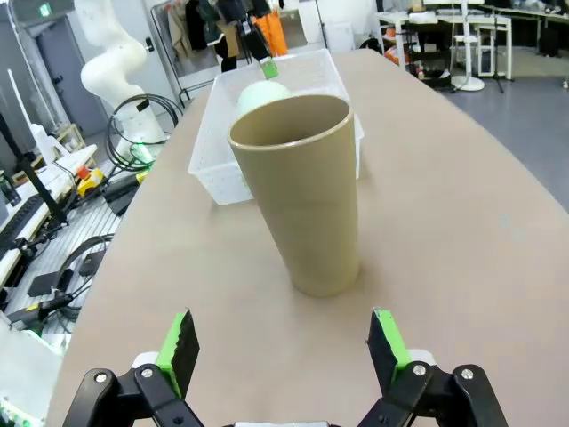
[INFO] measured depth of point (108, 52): 76.2 centimeters.
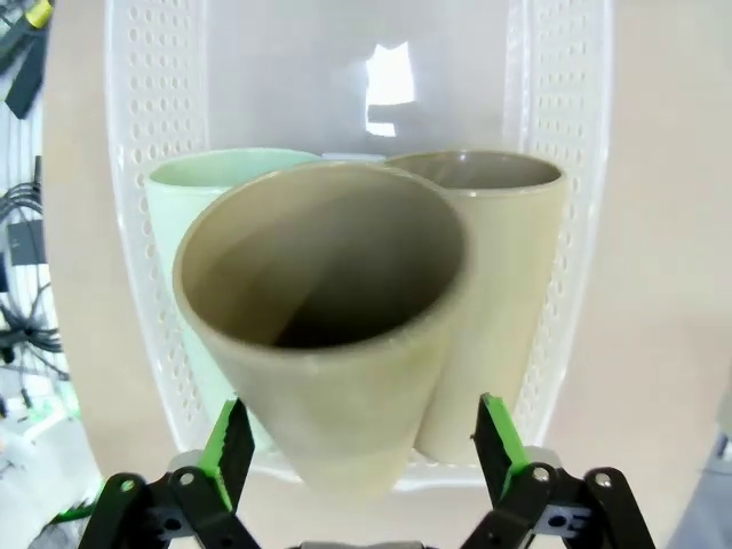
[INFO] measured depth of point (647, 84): 21.5 centimeters.
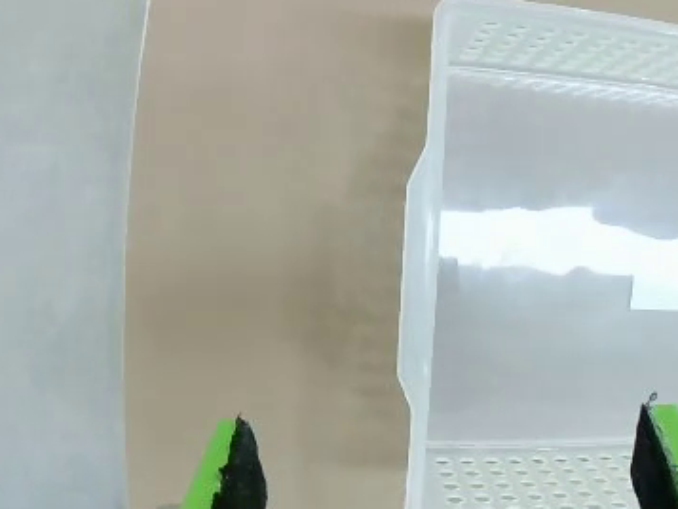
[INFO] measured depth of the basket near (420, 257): 24.9 centimeters.
